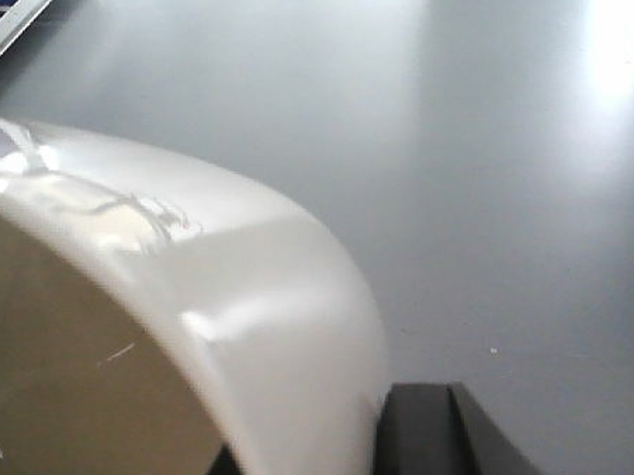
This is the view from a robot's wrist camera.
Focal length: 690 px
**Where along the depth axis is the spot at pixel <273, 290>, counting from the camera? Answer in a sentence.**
Seen from the camera, the spot at pixel <273, 290> lies at a depth of 9.8 cm.

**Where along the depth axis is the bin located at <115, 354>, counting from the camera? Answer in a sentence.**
Seen from the camera, the bin located at <115, 354> lies at a depth of 17.0 cm.

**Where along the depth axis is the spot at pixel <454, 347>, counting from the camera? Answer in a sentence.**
Seen from the camera, the spot at pixel <454, 347> lies at a depth of 137.3 cm.

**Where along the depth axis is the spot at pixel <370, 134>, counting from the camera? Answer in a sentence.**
Seen from the camera, the spot at pixel <370, 134> lies at a depth of 198.2 cm.

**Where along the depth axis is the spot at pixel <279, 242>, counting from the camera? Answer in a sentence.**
Seen from the camera, the spot at pixel <279, 242> lies at a depth of 11.2 cm.

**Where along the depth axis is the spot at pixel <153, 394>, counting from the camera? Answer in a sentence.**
Seen from the camera, the spot at pixel <153, 394> lies at a depth of 16.8 cm.

